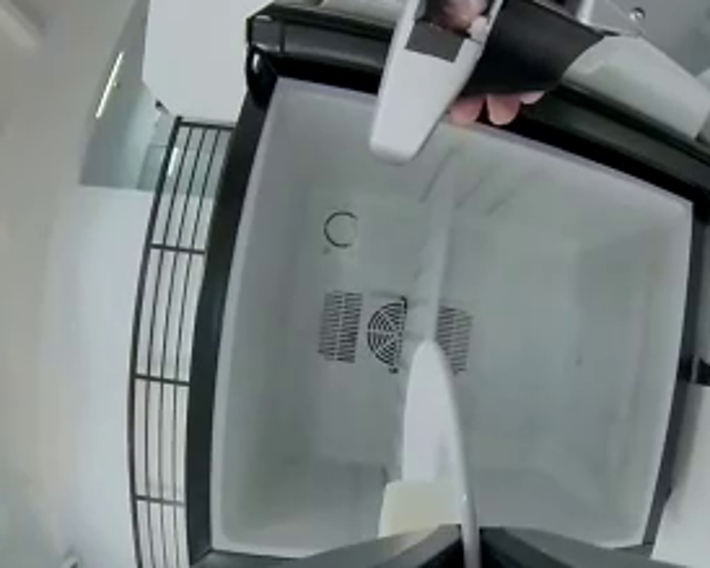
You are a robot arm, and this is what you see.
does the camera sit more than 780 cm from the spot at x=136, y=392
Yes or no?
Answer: no
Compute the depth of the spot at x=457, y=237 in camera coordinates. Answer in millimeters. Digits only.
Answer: 507
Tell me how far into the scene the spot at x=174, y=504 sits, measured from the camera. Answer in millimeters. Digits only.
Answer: 3917
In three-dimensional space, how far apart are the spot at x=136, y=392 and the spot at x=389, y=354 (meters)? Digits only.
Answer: 4.369
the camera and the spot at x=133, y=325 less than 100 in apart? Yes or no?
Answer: no
